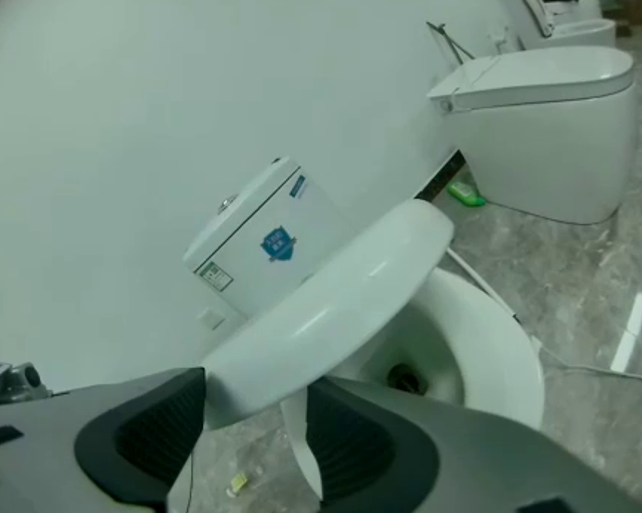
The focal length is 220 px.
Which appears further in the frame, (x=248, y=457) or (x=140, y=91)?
(x=248, y=457)

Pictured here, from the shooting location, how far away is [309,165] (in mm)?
857

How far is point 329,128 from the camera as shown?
845mm

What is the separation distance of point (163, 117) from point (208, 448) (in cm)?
141.5

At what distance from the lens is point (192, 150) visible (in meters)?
0.66

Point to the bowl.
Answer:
(466, 347)

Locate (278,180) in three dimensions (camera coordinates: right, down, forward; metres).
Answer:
(-0.084, -0.159, 0.447)

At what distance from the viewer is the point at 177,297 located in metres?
0.79

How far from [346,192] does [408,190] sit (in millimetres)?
349

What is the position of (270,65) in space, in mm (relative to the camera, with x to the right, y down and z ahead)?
(-144, -709, 680)

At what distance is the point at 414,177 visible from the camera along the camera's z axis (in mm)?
1081

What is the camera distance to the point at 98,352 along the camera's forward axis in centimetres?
68.2

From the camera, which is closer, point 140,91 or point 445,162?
point 140,91

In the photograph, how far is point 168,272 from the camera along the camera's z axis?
0.74 metres

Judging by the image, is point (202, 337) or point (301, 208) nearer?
point (301, 208)

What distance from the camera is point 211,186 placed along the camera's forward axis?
2.384ft

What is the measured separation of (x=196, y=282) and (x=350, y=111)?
0.94 meters

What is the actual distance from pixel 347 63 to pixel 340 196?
567 mm
